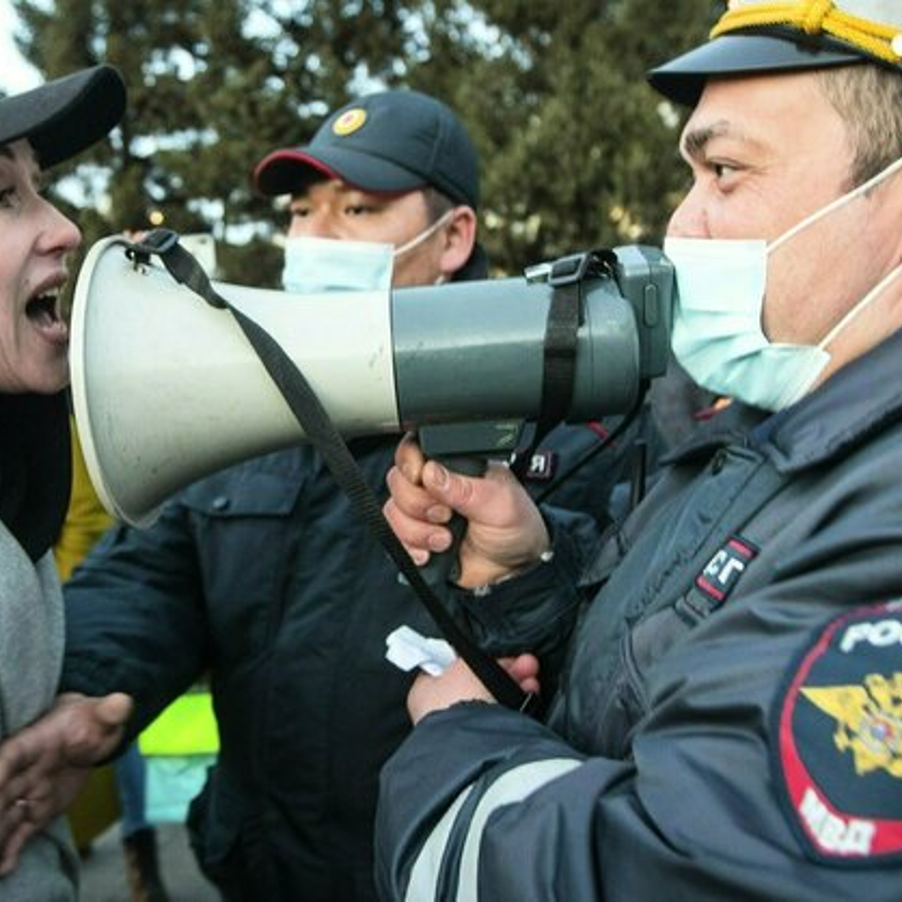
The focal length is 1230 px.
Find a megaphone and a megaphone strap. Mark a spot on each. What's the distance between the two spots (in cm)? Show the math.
Megaphone: at (348, 359), depth ≈ 66.8 cm
Megaphone strap: at (335, 462), depth ≈ 66.0 cm
Offset in the image plane ≈ 5.6 cm
Depth offset = 66.8 − 66.0 = 0.8 cm
Straight-line distance = √(offset in the image plane² + depth offset²) = √(5.6² + 0.8²) = 5.7 cm
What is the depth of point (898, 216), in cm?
62.6
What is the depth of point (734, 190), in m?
0.669
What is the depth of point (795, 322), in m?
0.657
